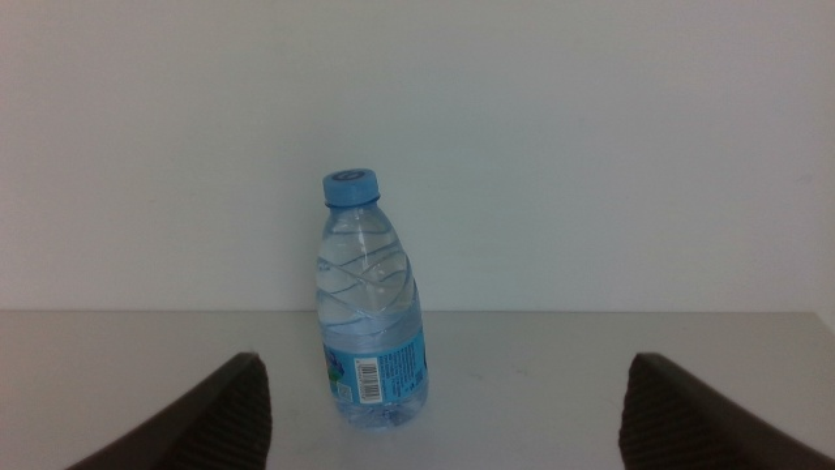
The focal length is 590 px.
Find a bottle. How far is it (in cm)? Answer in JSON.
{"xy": [372, 300], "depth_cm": 36.6}
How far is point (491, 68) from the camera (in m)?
0.437
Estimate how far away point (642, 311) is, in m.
0.508
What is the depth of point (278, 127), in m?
0.479
